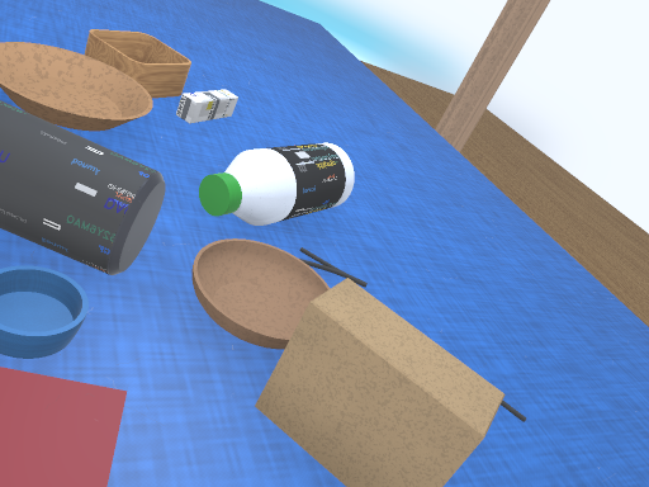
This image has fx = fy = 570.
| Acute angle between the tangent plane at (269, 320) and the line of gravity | 90 degrees |
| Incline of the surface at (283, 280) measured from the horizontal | 41 degrees |
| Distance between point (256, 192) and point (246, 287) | 8 cm |
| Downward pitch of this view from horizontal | 27 degrees |
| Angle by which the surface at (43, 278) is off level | 82 degrees |
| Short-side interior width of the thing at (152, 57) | 7 cm |
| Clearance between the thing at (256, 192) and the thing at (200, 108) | 12 cm |
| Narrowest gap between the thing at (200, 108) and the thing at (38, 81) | 4 cm |
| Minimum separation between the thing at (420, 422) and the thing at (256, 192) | 13 cm |
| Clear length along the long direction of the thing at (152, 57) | 8 cm |
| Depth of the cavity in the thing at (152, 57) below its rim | 3 cm |
